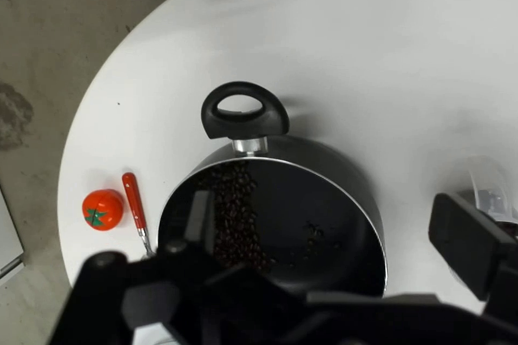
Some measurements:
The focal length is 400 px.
Could a parallel gripper set to 3.1 cm close around the handle near 259,124?
No.
The handle near 259,124: how long? I need it in cm. Answer in a sentence.
The length of the handle near 259,124 is about 8.0 cm.
How far is the wide black pot near 312,192 from me, looking through this camera? I need it in cm. Answer in a sentence.
The camera is separated from the wide black pot near 312,192 by 49.6 cm.
